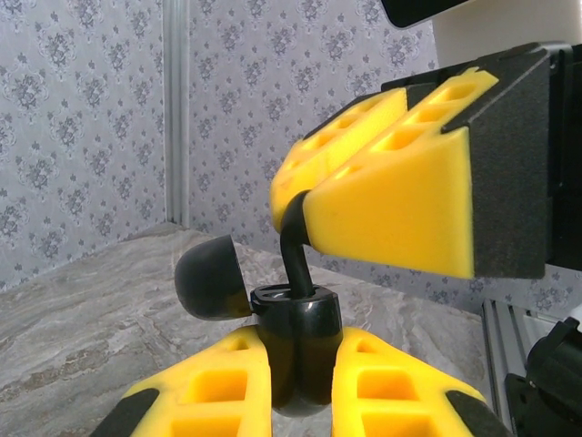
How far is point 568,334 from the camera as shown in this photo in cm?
33.1

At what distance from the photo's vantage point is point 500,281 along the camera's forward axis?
648 millimetres

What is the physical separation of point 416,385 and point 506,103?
0.183 ft

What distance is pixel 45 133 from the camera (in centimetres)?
57.3

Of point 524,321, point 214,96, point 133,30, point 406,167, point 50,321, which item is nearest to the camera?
point 406,167

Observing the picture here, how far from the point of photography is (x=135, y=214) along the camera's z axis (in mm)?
802

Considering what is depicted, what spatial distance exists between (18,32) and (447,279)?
2.671 feet

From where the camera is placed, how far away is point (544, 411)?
1.122 ft

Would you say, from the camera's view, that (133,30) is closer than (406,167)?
No

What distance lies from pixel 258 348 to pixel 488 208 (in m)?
0.055

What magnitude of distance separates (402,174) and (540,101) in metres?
0.034

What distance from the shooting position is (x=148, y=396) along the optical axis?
0.198 feet

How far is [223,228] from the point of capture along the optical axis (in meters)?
0.886

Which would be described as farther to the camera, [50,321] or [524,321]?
[524,321]

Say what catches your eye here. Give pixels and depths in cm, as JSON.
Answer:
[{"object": "black case", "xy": [296, 319], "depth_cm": 7.9}, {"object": "lid", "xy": [207, 278], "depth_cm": 8.2}, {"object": "black earbud", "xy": [294, 247], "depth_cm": 8.3}]

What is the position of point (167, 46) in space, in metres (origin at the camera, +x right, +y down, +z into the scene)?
(-0.265, -0.374, 0.772)

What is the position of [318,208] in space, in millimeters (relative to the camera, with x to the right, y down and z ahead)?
(6, -2, 74)

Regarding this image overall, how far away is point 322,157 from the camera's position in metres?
0.094
